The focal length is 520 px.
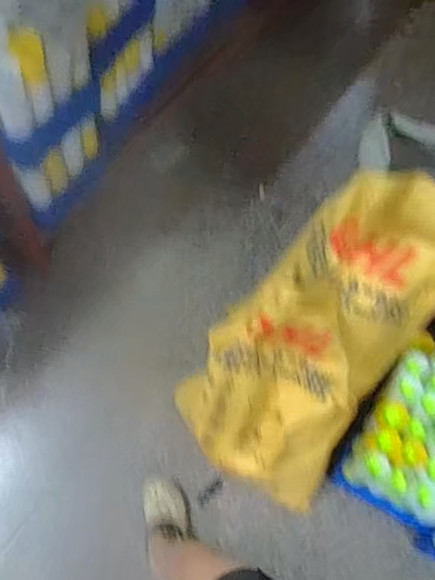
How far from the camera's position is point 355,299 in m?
1.04

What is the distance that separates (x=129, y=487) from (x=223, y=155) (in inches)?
40.30

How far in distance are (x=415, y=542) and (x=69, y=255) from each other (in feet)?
3.82

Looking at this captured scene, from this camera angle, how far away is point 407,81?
2.16 metres

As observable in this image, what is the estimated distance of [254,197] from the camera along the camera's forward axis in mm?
1658

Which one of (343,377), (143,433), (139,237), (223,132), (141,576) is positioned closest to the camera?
(343,377)

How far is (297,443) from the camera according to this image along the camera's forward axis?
1128 mm

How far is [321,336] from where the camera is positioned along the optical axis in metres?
1.01

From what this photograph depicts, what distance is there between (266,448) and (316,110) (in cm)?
122.2

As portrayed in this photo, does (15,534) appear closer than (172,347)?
Yes

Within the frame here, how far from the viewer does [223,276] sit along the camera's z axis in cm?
152.5

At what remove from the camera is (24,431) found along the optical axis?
50.24 inches

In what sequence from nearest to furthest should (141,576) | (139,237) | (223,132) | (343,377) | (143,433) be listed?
(343,377) < (141,576) < (143,433) < (139,237) < (223,132)

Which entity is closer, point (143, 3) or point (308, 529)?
point (308, 529)

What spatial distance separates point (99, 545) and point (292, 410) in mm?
583

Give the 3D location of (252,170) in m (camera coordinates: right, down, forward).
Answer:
(0.108, -0.364, 1.698)

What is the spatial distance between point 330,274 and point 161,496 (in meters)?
0.64

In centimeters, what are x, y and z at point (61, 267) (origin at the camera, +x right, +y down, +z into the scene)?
(-42.5, -5.7, 142.9)

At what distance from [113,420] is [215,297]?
446 mm

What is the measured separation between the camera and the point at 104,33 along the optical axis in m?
1.27

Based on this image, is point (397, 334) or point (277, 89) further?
point (277, 89)

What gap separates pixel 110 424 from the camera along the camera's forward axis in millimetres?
1299

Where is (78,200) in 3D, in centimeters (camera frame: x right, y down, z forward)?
(-37.6, -23.3, 143.8)
